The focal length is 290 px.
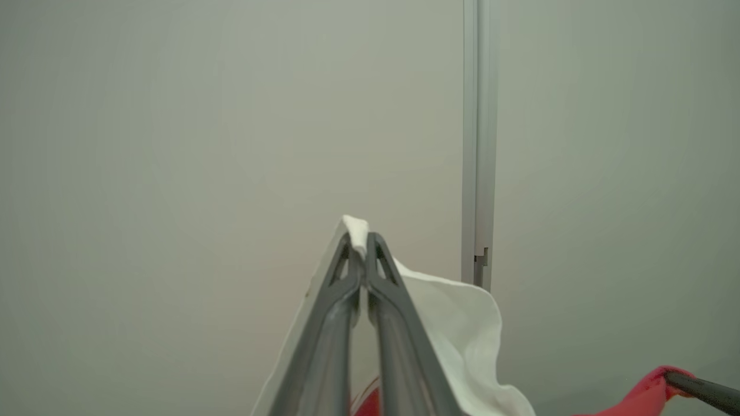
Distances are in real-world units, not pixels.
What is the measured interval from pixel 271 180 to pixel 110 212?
0.652 ft

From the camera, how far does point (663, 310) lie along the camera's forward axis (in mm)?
648

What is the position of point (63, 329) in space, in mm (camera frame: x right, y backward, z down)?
(-386, -348, 154)

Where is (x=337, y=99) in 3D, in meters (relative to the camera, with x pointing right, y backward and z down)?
(-0.048, -0.424, -0.159)

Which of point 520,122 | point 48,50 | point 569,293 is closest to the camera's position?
point 48,50

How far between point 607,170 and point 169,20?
0.789m

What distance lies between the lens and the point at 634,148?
594mm

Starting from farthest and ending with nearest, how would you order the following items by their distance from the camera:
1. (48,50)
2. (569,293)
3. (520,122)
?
(569,293)
(520,122)
(48,50)

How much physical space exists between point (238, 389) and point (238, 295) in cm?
13.7

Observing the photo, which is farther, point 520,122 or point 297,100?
point 520,122

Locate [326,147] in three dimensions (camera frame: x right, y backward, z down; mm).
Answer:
(-63, -424, -88)

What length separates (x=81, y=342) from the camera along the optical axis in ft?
1.163

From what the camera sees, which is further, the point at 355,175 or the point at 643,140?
the point at 643,140

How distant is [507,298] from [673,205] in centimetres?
47.5

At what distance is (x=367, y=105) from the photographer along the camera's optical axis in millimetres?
437

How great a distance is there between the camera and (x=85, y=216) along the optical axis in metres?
0.346

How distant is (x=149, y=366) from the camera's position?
14.93 inches

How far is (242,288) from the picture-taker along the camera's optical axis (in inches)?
15.96

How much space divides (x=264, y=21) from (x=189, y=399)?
0.532 metres

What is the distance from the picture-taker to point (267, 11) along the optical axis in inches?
15.34

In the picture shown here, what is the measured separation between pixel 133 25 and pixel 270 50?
0.169m

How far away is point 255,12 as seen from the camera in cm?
38.6

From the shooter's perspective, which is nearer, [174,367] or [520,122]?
[174,367]
